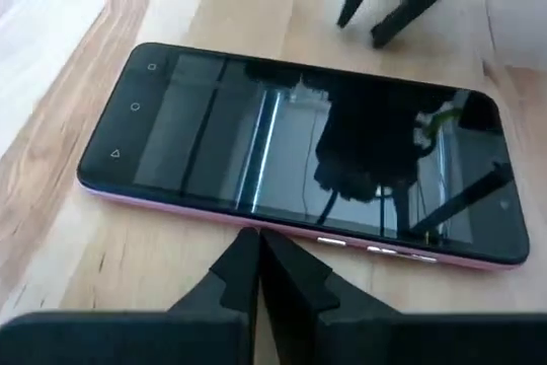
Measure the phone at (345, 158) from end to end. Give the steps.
Actual size ≈ 14.8 cm
Endpoints: (100, 118), (516, 187)
Size in the image = √((516 - 100)² + (187 - 118)²) = 422 px
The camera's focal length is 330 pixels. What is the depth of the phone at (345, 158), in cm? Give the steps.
Distance = focal length × actual size / size in the image = 330 × 14.8 / 422 = 11.6 cm
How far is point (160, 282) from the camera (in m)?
0.10
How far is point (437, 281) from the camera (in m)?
0.10
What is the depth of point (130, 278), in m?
0.10
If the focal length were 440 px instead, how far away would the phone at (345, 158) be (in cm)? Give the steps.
Distance = focal length × actual size / size in the image = 440 × 14.8 / 422 = 15.4 cm
